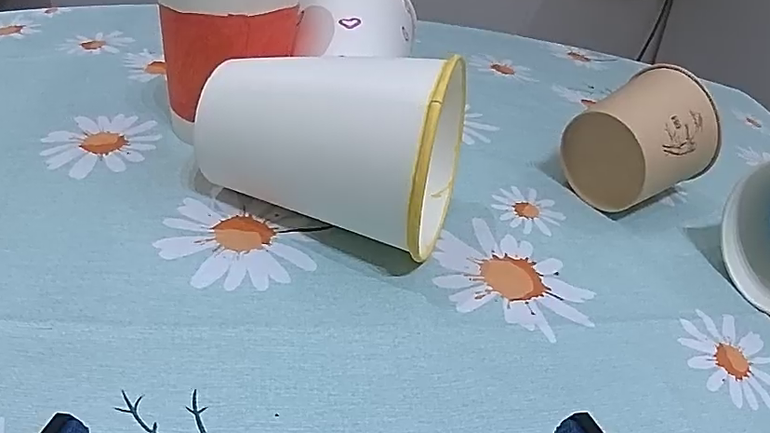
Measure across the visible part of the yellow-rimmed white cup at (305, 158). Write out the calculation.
Real size: about 10.7 cm
Opposite edges: (196, 158), (458, 158)
Size in the image = 458 - 196 = 262 px
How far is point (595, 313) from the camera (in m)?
0.203
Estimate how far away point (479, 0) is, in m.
0.957
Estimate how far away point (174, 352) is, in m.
0.170
